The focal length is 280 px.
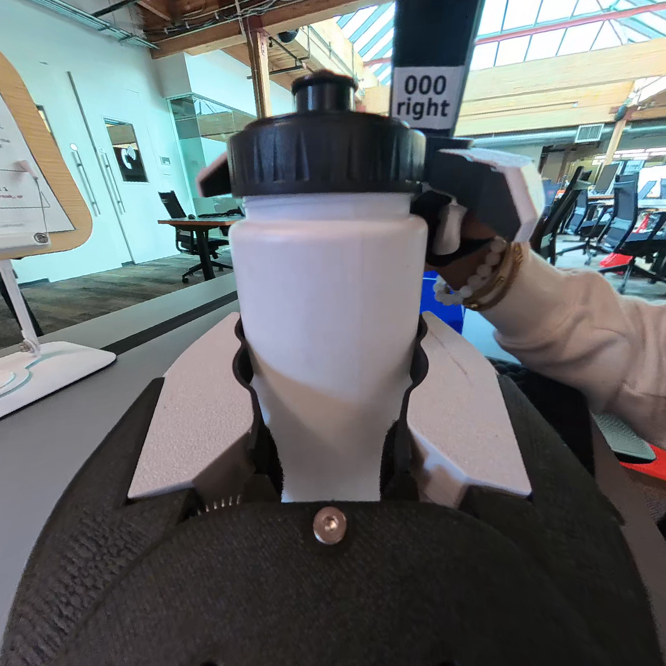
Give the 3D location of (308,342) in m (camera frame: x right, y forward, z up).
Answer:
(-0.008, 0.088, -0.003)

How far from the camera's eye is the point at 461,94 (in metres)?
0.17

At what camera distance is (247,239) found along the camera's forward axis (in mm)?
81

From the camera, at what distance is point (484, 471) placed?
6.1 cm

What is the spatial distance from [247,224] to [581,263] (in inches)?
185.35

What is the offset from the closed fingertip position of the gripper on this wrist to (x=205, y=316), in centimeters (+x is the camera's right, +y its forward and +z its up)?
(-23.9, 38.1, 2.1)

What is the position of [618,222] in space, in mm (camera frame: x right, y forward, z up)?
(2786, 2729, 1076)

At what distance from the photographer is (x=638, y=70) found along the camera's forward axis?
4.53m

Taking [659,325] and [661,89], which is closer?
[659,325]

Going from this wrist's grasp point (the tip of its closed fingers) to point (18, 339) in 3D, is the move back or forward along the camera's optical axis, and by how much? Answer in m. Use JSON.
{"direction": "forward", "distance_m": 1.952}

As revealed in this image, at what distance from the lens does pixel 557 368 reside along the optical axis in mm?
253

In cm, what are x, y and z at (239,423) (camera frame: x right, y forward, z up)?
(-2.4, 7.3, -2.3)

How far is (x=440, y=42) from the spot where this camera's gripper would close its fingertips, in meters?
0.16

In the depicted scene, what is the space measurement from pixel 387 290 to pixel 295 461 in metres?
0.08

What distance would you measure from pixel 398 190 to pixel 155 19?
647.2 cm

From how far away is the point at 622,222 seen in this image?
2644 millimetres

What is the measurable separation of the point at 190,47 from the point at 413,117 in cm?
592.8

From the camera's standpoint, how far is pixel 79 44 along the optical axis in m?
3.50

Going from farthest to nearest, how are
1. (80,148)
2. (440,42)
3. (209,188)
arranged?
(80,148) → (440,42) → (209,188)

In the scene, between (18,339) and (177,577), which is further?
(18,339)

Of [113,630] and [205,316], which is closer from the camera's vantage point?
[113,630]

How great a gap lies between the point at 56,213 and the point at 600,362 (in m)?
0.60

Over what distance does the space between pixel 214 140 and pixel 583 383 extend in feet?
20.68

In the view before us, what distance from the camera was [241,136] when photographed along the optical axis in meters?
0.07

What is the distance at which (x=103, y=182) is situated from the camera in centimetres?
394.0

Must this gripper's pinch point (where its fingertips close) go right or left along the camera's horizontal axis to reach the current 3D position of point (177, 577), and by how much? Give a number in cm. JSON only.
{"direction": "left", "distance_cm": 2.3}

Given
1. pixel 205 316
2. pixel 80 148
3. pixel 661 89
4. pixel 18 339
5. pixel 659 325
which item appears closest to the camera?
pixel 659 325
